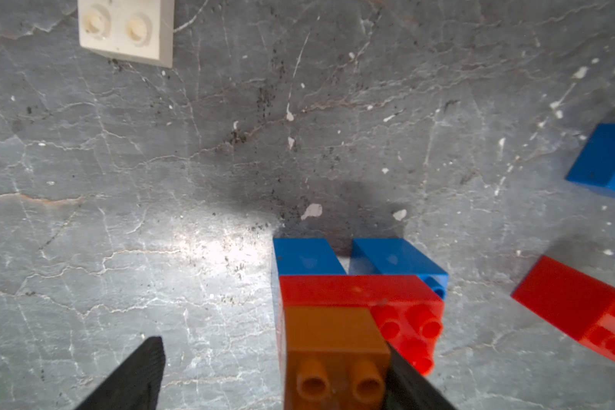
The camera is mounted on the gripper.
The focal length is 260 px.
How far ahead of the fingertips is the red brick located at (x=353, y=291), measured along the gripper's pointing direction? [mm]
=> ~16 mm
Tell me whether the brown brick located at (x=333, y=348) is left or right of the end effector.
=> right
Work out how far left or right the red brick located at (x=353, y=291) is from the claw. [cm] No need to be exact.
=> right: 3 cm
